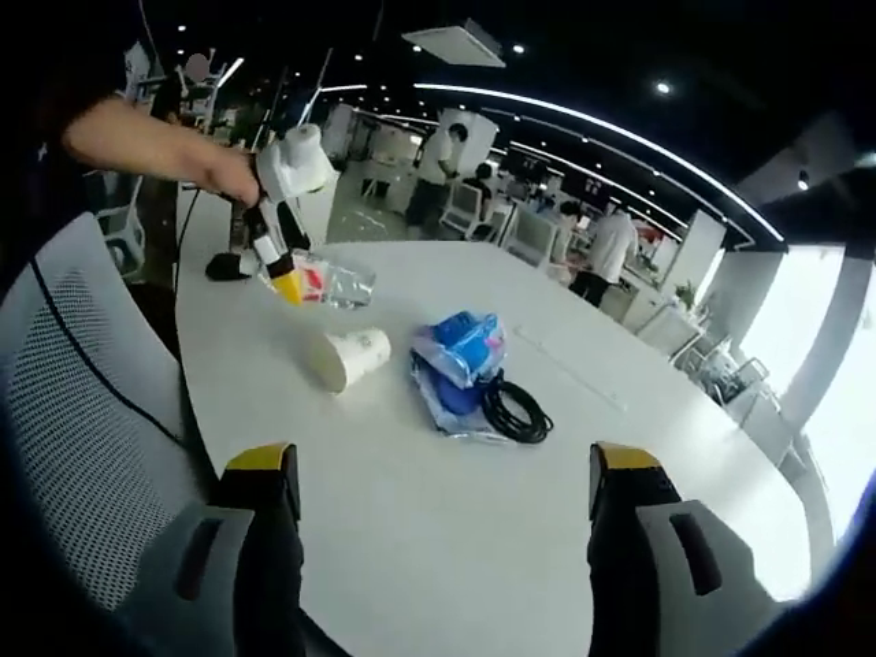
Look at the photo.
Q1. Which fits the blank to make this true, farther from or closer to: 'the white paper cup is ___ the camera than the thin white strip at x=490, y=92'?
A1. closer to

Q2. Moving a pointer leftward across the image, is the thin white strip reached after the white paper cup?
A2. no

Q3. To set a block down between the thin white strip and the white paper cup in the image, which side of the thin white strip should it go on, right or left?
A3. left

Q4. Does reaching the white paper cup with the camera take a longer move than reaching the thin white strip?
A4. no

